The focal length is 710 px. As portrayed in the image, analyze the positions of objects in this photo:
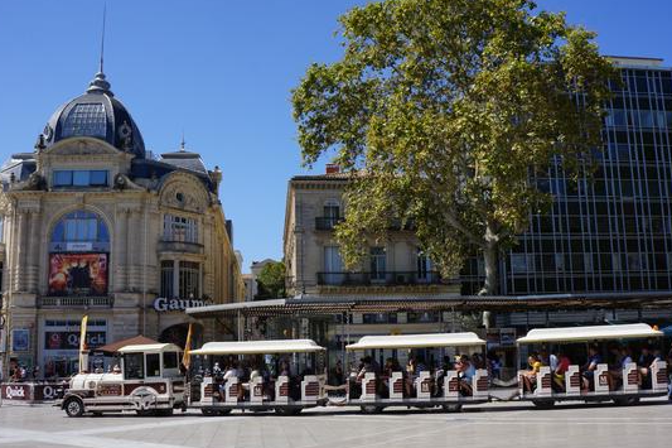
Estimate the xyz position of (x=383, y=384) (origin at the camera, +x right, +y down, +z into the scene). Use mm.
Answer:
(1608, 5376, 23694)

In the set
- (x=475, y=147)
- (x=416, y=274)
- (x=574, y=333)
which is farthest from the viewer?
(x=416, y=274)

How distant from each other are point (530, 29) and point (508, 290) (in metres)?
25.9

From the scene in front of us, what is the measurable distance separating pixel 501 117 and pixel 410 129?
3.51m

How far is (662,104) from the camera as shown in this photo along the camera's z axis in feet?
182

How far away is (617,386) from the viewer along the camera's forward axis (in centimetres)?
2237

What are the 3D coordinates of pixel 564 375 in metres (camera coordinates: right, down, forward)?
(7.23, 4.80, 22.46)

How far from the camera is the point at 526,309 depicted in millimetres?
29645

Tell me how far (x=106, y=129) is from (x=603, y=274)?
123ft

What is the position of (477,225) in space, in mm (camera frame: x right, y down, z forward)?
(6725, 65, 33863)

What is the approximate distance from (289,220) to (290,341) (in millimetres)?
34145

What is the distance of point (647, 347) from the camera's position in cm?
2470

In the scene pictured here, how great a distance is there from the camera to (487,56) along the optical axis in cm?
2960

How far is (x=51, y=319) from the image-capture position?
46929 millimetres

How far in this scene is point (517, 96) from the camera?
28.3 meters

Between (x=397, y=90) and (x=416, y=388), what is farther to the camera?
(x=397, y=90)

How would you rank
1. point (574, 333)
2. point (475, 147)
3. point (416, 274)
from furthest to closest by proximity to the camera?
point (416, 274) → point (475, 147) → point (574, 333)

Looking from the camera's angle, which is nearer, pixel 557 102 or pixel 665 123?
pixel 557 102

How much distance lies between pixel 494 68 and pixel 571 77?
3.55 meters

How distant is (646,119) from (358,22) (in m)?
32.8

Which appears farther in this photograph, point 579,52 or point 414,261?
point 414,261

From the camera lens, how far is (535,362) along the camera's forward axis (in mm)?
23178

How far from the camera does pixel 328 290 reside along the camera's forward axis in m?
46.0
